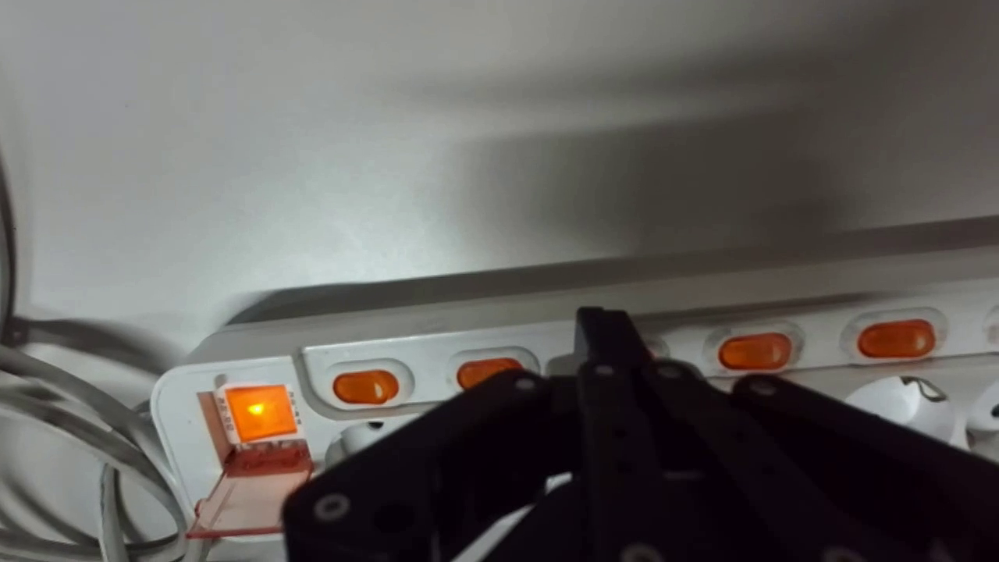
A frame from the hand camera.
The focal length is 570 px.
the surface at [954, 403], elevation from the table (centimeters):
4
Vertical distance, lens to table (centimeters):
20
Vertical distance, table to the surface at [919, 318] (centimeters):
4
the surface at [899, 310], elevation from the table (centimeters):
4
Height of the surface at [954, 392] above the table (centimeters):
4
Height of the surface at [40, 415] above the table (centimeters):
4
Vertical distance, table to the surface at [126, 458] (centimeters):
3
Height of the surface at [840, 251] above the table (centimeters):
0
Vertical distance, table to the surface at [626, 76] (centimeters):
0
